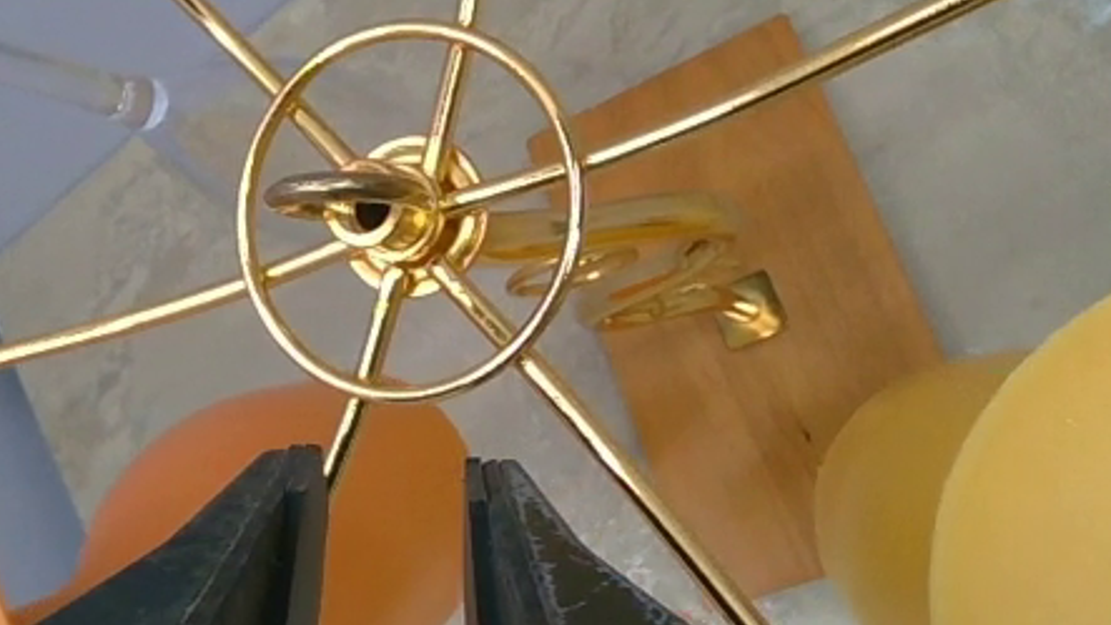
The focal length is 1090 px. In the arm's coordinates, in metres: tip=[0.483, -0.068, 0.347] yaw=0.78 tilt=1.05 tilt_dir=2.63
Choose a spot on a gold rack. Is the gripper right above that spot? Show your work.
Gold rack: at (397, 202)
Going straight down, the gripper lands at: (767, 457)
Gap right in the picture ≈ 0.001 m
Gap up in the picture ≈ 0.037 m
Picture right, in the arm's axes = (cos(yaw), sin(yaw)) = (cos(0.78), sin(0.78)) = (0.711, 0.703)
Picture up, in the arm's axes = (-sin(yaw), cos(yaw)) = (-0.703, 0.711)
Move = gap right × picture right + gap up × picture up = 0.001 × (0.711, 0.703) + 0.037 × (-0.703, 0.711) = (-0.025, 0.027) m
Target = tip + move = (0.483, -0.068) + (-0.025, 0.027) = (0.458, -0.041) m
Distance to move = √((-0.025)² + 0.027²) = 0.037 m
Lined up (within 0.02 m)? 0.037 ≥ 0.02, so no
